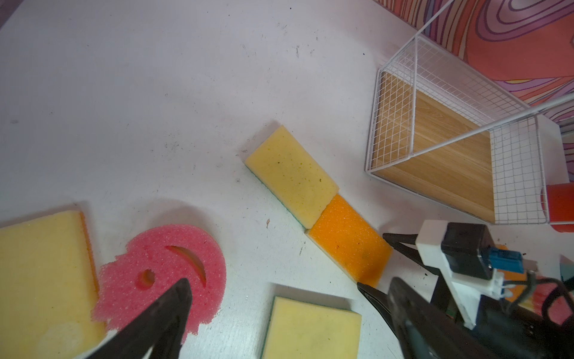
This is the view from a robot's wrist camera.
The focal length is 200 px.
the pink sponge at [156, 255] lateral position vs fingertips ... 12.0 cm to the left.
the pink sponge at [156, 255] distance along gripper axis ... 7.0 cm.
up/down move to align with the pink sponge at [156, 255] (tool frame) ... 5.4 cm down.
